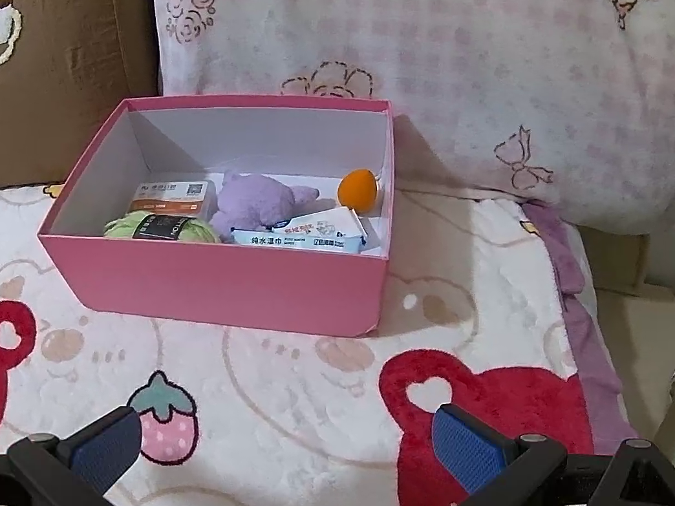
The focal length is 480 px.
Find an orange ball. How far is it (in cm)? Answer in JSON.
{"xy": [359, 189], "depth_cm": 46.5}
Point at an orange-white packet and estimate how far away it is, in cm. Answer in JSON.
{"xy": [173, 198], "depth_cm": 47.8}
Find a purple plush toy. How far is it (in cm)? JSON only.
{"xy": [254, 204], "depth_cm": 46.1}
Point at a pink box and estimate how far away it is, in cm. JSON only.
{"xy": [225, 282], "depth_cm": 36.9}
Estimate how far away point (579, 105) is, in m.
0.386
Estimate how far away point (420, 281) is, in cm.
43.2
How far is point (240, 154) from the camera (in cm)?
51.6
